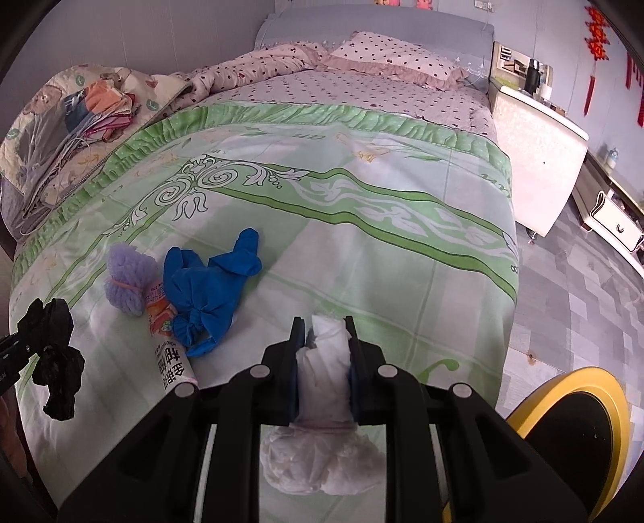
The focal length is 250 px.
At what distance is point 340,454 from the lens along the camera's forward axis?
67 mm

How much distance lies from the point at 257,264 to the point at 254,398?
16.4 cm

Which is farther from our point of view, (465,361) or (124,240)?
(124,240)

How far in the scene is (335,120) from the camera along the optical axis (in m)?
0.495

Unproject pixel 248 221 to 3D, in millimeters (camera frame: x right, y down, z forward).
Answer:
(-89, -48, 283)

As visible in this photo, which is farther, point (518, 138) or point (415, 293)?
point (518, 138)

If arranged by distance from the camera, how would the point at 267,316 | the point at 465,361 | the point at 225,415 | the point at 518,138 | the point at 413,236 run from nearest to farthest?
the point at 225,415 < the point at 465,361 < the point at 267,316 < the point at 413,236 < the point at 518,138

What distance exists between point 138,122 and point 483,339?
1.112m

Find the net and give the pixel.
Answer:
(129, 277)

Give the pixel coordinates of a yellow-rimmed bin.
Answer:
[579,427]

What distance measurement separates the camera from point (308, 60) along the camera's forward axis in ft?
3.867

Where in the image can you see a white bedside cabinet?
[540,149]

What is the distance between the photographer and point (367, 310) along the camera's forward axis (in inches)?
7.61

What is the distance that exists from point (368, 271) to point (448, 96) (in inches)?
41.18

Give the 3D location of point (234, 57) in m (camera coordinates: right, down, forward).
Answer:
(-0.799, -1.844, 1.556)

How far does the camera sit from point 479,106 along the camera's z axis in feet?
2.280

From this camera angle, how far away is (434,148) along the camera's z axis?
0.383 metres

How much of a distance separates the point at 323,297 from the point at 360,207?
0.122 meters

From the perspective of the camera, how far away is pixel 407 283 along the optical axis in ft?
0.676

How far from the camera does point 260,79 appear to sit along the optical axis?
1.070m
